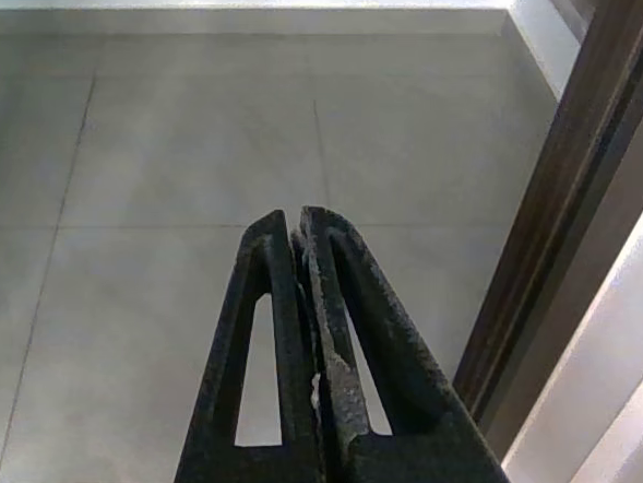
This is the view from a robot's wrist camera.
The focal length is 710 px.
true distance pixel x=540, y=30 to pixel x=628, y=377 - 156 centimeters
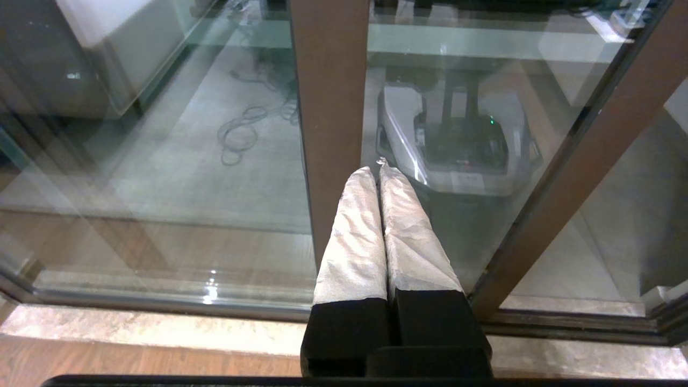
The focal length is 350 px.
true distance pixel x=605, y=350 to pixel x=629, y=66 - 104 centimeters
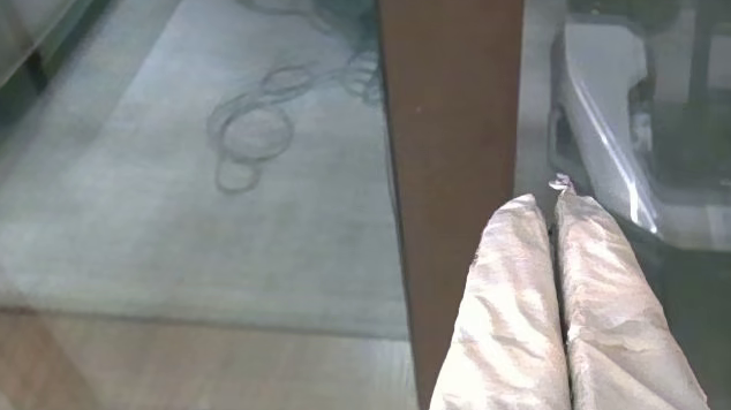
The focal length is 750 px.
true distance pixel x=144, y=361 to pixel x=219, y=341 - 12 centimeters
